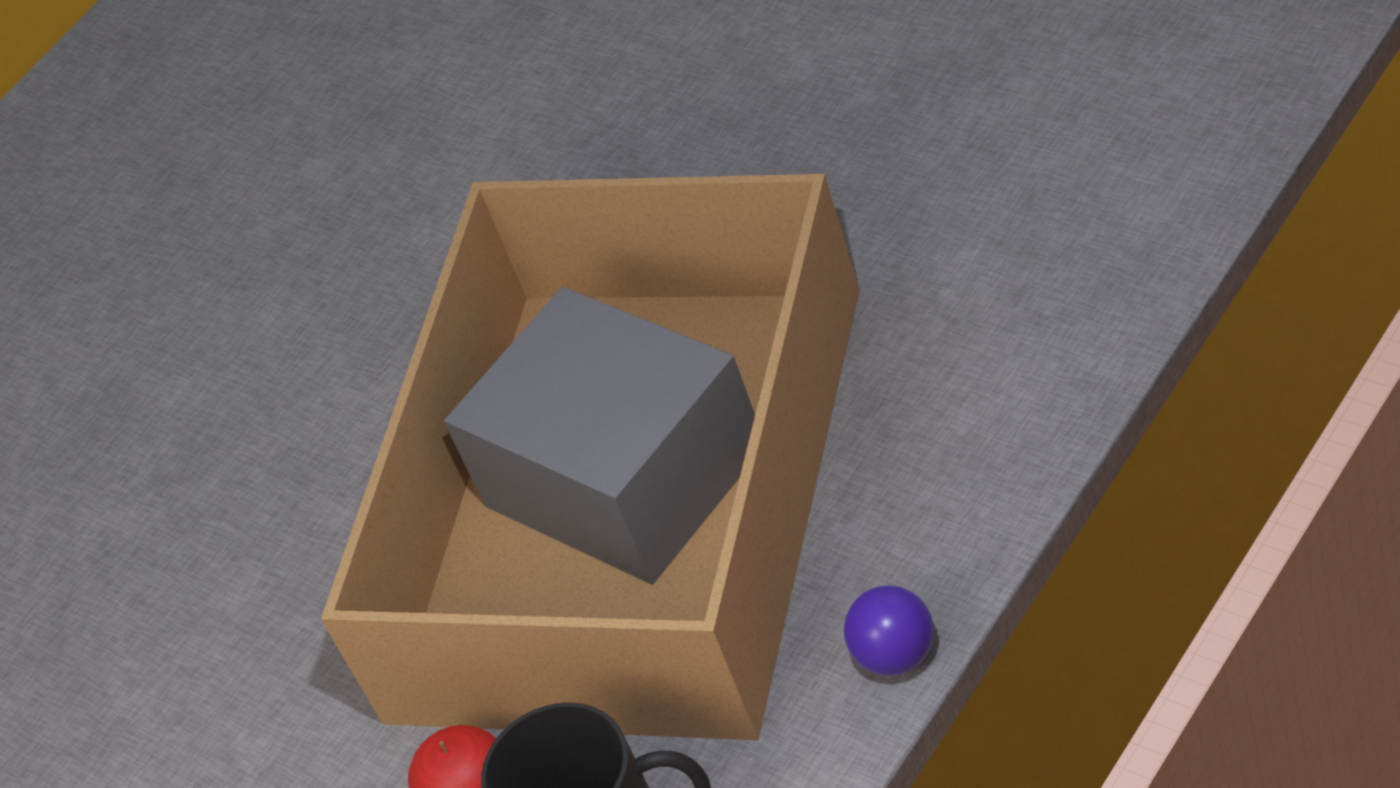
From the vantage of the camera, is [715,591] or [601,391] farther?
[601,391]

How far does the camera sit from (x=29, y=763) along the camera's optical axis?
1914 mm

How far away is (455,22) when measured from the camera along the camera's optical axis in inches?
91.15

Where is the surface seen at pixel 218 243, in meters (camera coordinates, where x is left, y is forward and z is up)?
(0.378, 2.210, 0.118)

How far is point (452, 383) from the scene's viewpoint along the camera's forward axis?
1.95 m

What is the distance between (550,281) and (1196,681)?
0.80 meters

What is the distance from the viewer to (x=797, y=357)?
6.101 feet

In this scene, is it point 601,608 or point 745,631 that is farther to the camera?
point 601,608

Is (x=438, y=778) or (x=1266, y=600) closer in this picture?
(x=1266, y=600)

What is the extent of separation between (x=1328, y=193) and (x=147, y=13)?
1357 mm

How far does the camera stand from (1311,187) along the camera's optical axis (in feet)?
10.23

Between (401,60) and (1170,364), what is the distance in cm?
73.5

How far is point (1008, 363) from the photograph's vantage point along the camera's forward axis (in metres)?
1.93

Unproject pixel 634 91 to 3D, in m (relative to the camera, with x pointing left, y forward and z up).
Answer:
(0.051, 2.206, 0.237)

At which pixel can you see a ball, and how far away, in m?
[888,630], 1.746 m

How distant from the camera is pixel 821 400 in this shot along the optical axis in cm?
191.4

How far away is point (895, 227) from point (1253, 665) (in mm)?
687

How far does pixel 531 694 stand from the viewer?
1.79 m
